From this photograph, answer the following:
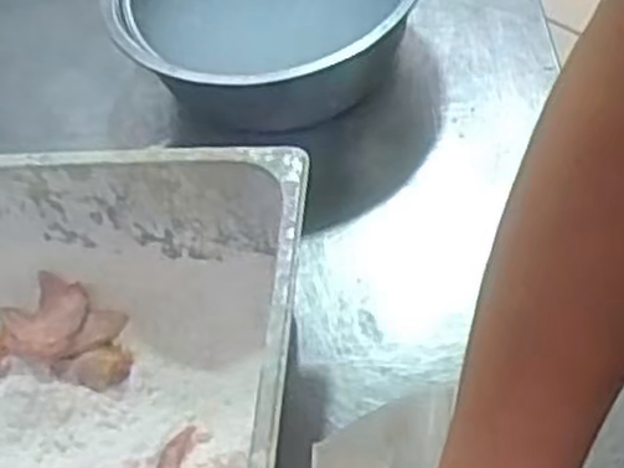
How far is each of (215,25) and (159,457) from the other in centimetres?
42.2

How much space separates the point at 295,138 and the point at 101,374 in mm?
289

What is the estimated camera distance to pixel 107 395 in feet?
2.409

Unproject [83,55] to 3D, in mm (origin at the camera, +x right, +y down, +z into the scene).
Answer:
(-246, -194, 1012)

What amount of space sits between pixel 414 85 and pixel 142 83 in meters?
0.283

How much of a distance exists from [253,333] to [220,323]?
2.9 centimetres

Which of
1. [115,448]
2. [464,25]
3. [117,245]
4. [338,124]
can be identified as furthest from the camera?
[464,25]

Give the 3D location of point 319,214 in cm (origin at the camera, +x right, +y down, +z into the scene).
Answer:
(0.7, -1.8, 84.0)

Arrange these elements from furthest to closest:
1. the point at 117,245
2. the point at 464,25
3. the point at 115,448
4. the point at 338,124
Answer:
the point at 464,25 > the point at 338,124 > the point at 117,245 > the point at 115,448

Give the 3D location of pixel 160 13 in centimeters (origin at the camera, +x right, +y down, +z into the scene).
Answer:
(-14.6, -21.5, 90.1)

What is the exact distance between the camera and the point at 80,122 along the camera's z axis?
971 mm

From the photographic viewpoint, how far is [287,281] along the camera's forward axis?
62.5 centimetres

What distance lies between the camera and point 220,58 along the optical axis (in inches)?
34.52

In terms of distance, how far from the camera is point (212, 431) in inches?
28.30

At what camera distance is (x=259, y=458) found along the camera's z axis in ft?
1.823

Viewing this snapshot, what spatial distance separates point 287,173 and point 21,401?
27.3cm

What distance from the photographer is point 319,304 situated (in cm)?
79.3

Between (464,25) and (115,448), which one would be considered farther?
(464,25)

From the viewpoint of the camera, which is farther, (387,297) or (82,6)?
(82,6)

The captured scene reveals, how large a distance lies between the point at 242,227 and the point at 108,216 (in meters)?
0.109

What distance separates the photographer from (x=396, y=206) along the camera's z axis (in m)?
0.845

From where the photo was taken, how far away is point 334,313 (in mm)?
785

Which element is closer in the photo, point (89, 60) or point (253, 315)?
point (253, 315)
